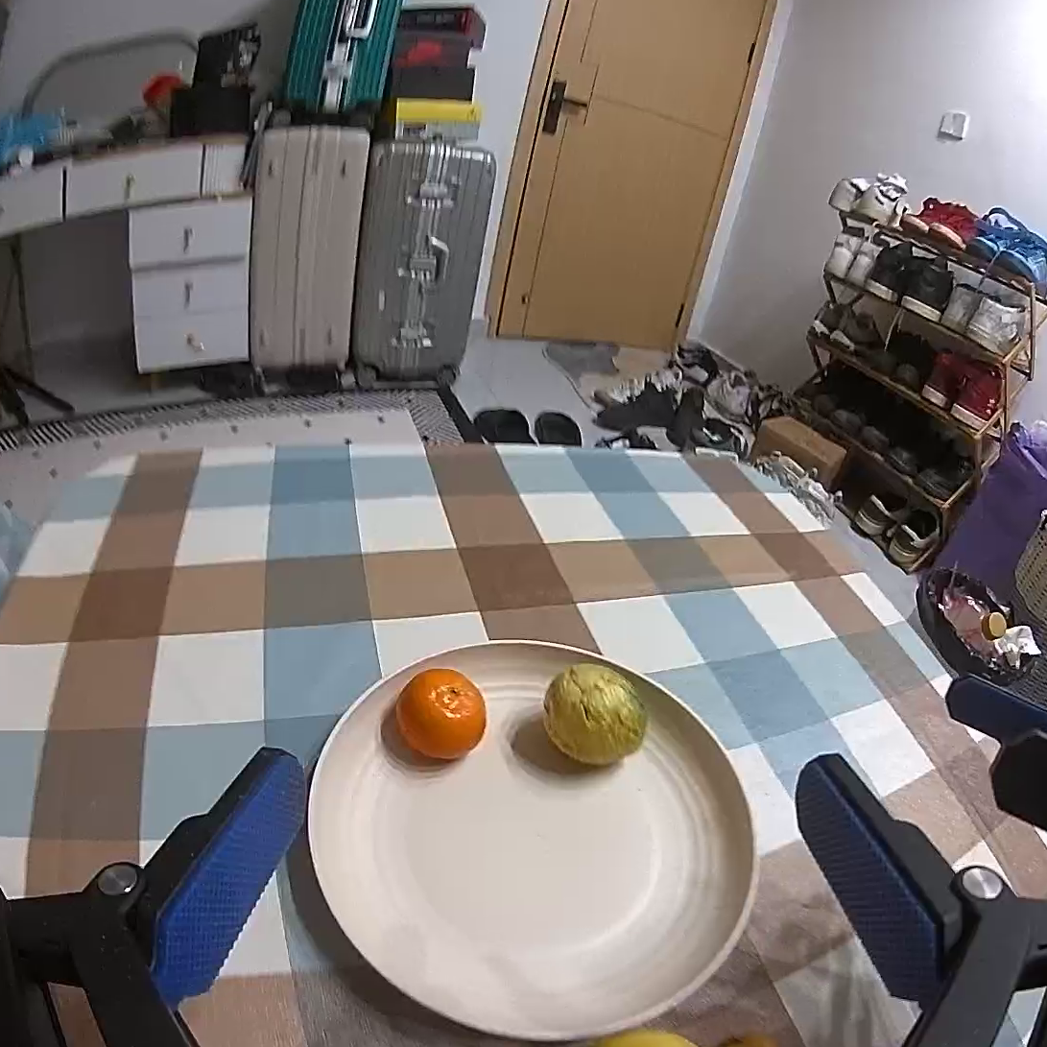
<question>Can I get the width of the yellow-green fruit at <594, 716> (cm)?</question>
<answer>Approximately 4.5 centimeters.</answer>
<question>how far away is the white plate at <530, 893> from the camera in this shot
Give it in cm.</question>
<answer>About 23.1 centimeters from the camera.</answer>
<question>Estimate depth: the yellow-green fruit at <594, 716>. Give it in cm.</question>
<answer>26.2 centimeters or so.</answer>
